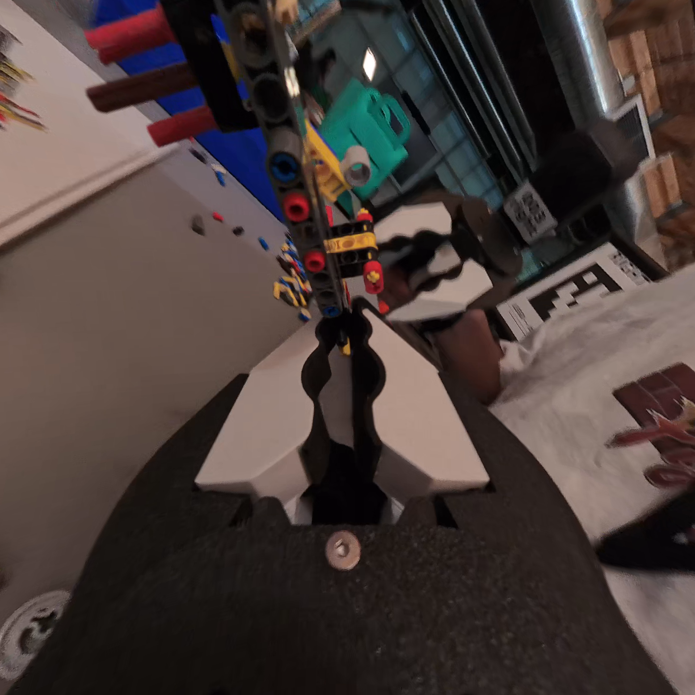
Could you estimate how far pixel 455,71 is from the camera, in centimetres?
488.7 centimetres

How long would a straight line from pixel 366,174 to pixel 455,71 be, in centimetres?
687.9 centimetres

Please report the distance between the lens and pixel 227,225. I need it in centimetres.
30.9 centimetres

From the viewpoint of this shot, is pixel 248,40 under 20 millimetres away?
no

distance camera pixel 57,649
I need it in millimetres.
42 millimetres

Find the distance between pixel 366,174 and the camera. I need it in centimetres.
8.3 centimetres

